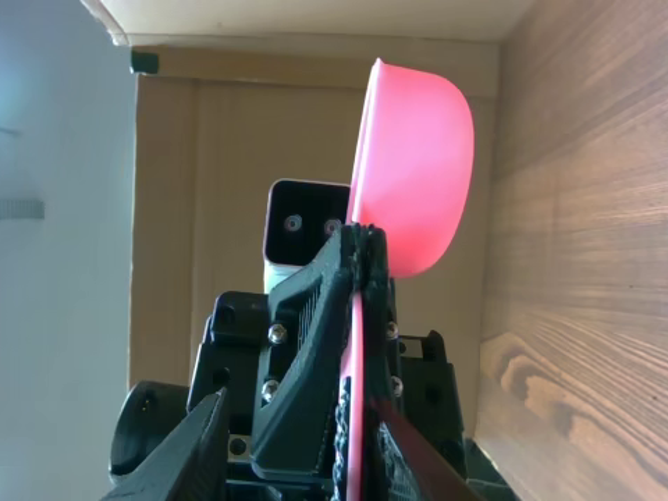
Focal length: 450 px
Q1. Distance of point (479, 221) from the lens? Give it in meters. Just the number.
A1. 0.90

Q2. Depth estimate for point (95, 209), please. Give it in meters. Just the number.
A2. 2.04

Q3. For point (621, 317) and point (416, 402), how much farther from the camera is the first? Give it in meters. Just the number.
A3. 0.33

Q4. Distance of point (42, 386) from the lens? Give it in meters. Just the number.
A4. 2.11

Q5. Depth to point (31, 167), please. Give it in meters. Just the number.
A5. 2.00

